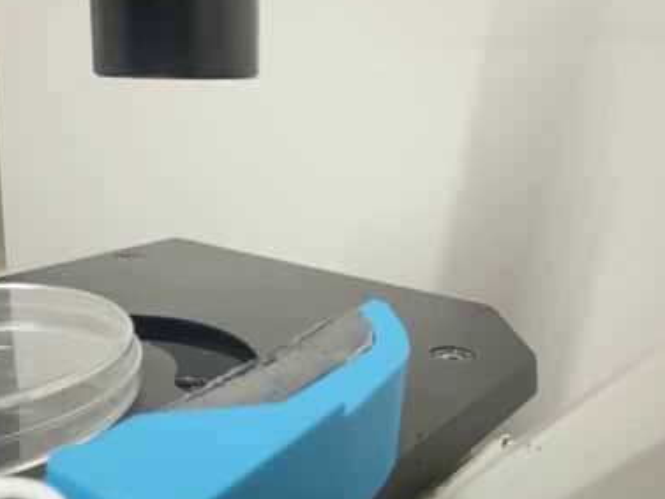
In this picture, how far from the camera is the point at (618, 184)? Round it. Don't use digits.
Answer: Thirty-eight centimetres
Is the camera closer to the point at (512, 242) than to the point at (39, 80)? Answer yes or no.
Answer: Yes
Based on this photo, what's the distance between the point at (618, 184) and the point at (246, 207)? Round it. Don't use digits.
Answer: Twenty-two centimetres
